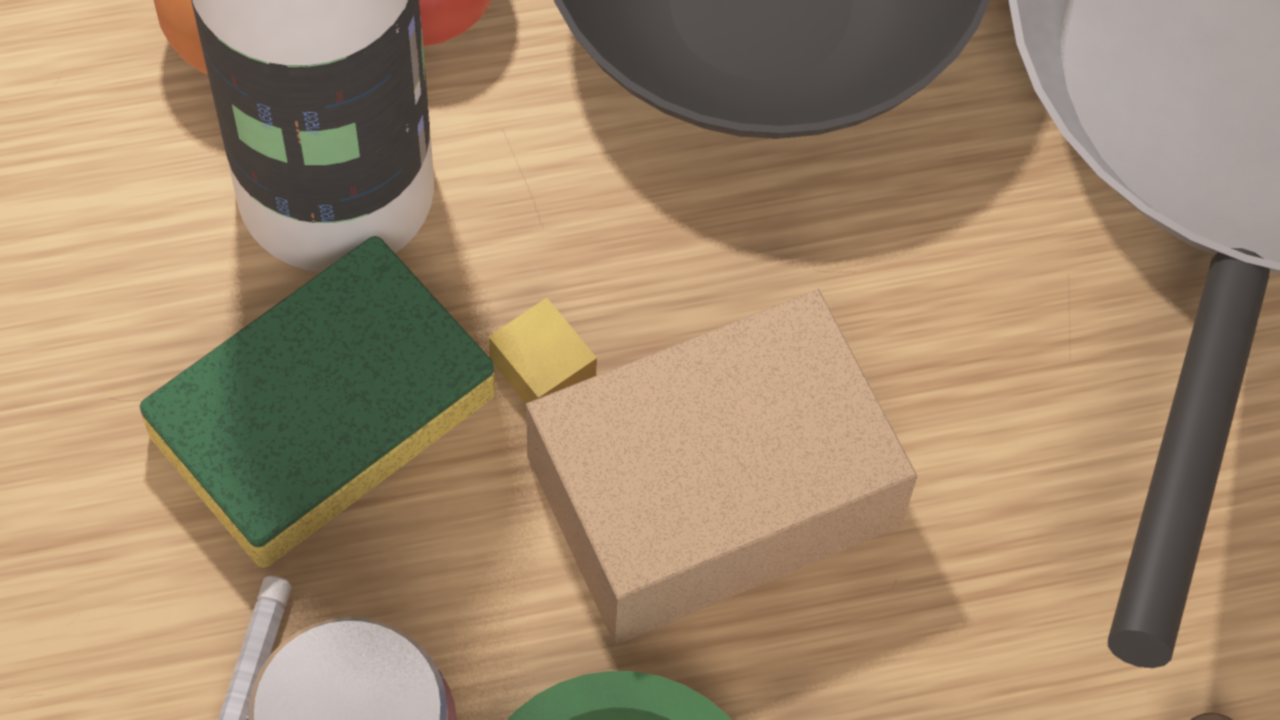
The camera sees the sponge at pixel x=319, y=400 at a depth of 38.1 inches.
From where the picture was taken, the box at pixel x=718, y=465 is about 36.9 inches away.
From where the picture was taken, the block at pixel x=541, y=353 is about 38.8 inches away.
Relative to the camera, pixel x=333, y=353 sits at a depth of 38.4 inches.
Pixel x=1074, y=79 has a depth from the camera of 41.7 inches.
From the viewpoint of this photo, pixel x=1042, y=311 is 40.2 inches away.
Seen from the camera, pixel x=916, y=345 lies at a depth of 39.9 inches.
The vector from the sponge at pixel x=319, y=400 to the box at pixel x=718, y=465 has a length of 5.8 inches.
